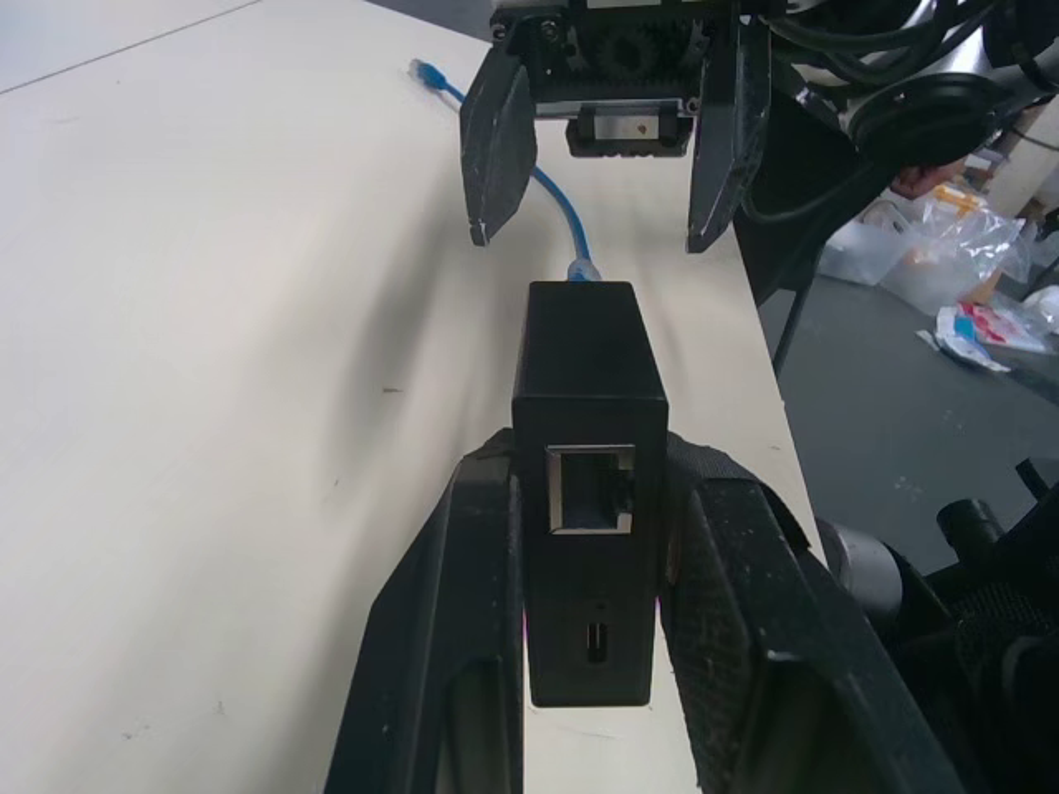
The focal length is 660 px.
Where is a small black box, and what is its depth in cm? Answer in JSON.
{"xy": [589, 409], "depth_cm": 7.9}
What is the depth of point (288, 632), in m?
0.17
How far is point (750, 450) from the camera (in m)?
0.29
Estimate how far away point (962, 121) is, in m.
0.28
